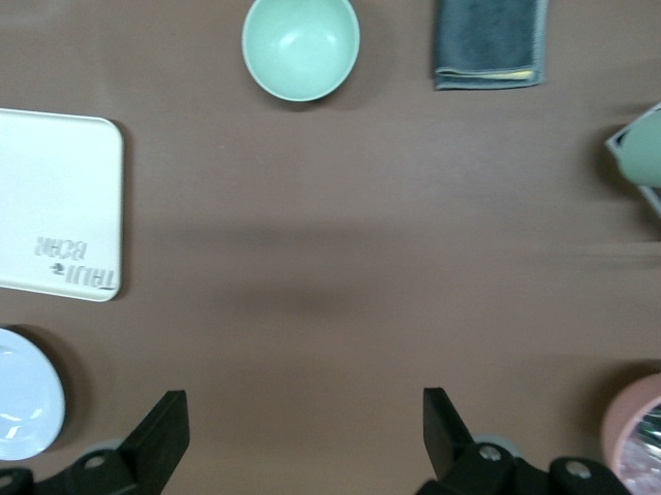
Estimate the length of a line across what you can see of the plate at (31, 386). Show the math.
Actual span ≈ 18.1 cm
Opposite edges: (32, 343), (32, 456)
Span in the image = 456 - 343 = 113 px
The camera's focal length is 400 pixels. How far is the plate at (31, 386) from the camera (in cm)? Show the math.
Depth = focal length * actual span / span in the image = 400 * 18.1 / 113 = 64.1 cm
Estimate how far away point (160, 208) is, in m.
0.57
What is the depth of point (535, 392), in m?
0.52
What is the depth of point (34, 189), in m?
0.59
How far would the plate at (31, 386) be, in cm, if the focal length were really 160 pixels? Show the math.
Depth = focal length * actual span / span in the image = 160 * 18.1 / 113 = 25.6 cm
